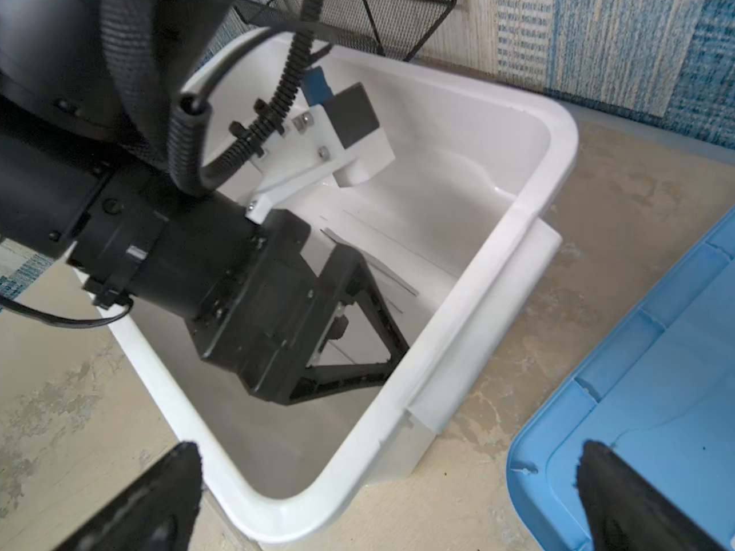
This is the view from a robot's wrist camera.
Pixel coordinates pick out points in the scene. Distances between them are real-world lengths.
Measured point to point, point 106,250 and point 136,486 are 0.097 m apart.
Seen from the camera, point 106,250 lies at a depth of 0.149 m.
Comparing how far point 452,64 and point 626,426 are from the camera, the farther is point 452,64.
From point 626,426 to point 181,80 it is 0.317 m.
